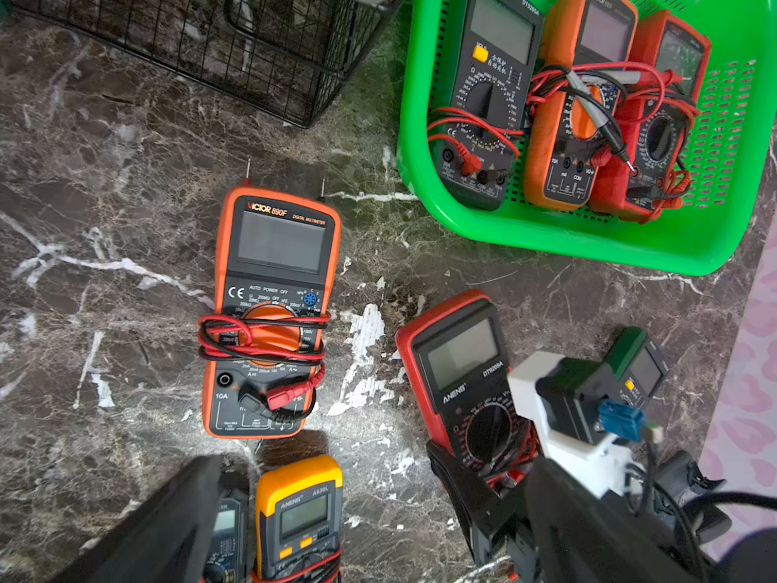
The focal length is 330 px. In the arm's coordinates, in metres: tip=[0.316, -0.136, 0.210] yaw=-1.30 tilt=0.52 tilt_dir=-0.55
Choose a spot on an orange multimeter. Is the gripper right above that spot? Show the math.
Orange multimeter: at (262, 349)
Spot straight below the gripper: (292, 342)
Offset right in the picture ≈ -0.020 m
Offset up in the picture ≈ -0.001 m
Picture right, in the arm's axes = (cos(yaw), sin(yaw)) = (cos(-1.30), sin(-1.30)) = (0.267, -0.964)
Picture up, in the arm's axes = (-sin(yaw), cos(yaw)) = (0.964, 0.267)
Move = offset right * picture right + offset up * picture up = -0.020 * (0.267, -0.964) + (-0.001) * (0.964, 0.267) = (-0.006, 0.019) m
Target = tip + move = (0.316, -0.136) + (-0.006, 0.019) = (0.310, -0.117) m
Length of the move = sqrt((-0.006)^2 + 0.019^2) = 0.01992 m
Lined up (within 0.02 m)? 0.01992 < 0.02, so yes
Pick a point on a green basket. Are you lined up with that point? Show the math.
Green basket: at (686, 244)
Spot straight below the gripper: (292, 342)
Offset right in the picture ≈ 0.384 m
Offset up in the picture ≈ 0.065 m
Picture right, in the arm's axes = (cos(yaw), sin(yaw)) = (cos(-1.30), sin(-1.30)) = (0.267, -0.964)
Picture up, in the arm's axes = (-sin(yaw), cos(yaw)) = (0.964, 0.267)
Move = offset right * picture right + offset up * picture up = 0.384 * (0.267, -0.964) + 0.065 * (0.964, 0.267) = (0.165, -0.353) m
Target = tip + move = (0.316, -0.136) + (0.165, -0.353) = (0.481, -0.489) m
Length of the move = sqrt(0.165^2 + (-0.353)^2) = 0.390 m
Lined up (within 0.02 m)? 0.390 >= 0.02, so no
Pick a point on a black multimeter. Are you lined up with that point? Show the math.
Black multimeter: at (485, 55)
Spot straight below the gripper: (292, 342)
Offset right in the picture ≈ 0.158 m
Offset up in the picture ≈ 0.204 m
Picture right, in the arm's axes = (cos(yaw), sin(yaw)) = (cos(-1.30), sin(-1.30)) = (0.267, -0.964)
Picture up, in the arm's axes = (-sin(yaw), cos(yaw)) = (0.964, 0.267)
Move = offset right * picture right + offset up * picture up = 0.158 * (0.267, -0.964) + 0.204 * (0.964, 0.267) = (0.239, -0.098) m
Target = tip + move = (0.316, -0.136) + (0.239, -0.098) = (0.555, -0.234) m
Length of the move = sqrt(0.239^2 + (-0.098)^2) = 0.258 m
Lined up (within 0.02 m)? 0.258 >= 0.02, so no
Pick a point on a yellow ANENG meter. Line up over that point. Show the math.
Yellow ANENG meter: at (297, 505)
Spot straight below the gripper: (292, 342)
Offset right in the picture ≈ 0.003 m
Offset up in the picture ≈ -0.127 m
Picture right, in the arm's axes = (cos(yaw), sin(yaw)) = (cos(-1.30), sin(-1.30)) = (0.267, -0.964)
Picture up, in the arm's axes = (-sin(yaw), cos(yaw)) = (0.964, 0.267)
Move = offset right * picture right + offset up * picture up = 0.003 * (0.267, -0.964) + (-0.127) * (0.964, 0.267) = (-0.122, -0.037) m
Target = tip + move = (0.316, -0.136) + (-0.122, -0.037) = (0.194, -0.173) m
Length of the move = sqrt((-0.122)^2 + (-0.037)^2) = 0.127 m
Lined up before moving (within 0.02 m)? 0.127 >= 0.02, so no
